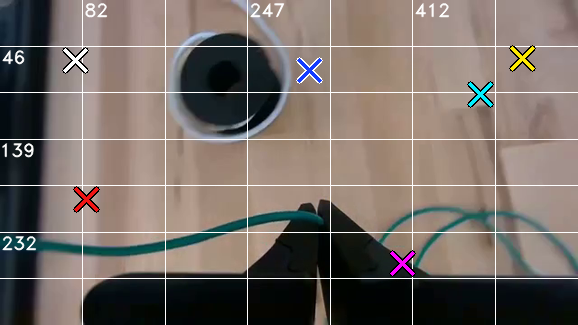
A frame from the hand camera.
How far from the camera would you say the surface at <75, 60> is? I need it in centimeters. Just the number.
26.0
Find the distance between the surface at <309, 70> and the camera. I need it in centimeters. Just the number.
22.5
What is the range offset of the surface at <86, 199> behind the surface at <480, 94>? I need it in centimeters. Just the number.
3.4
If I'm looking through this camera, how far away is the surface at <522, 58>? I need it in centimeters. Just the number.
20.3
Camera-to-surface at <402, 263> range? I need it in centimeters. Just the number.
6.2
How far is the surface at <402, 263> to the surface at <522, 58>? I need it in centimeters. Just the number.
22.0
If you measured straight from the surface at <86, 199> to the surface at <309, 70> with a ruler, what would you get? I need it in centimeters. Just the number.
20.9
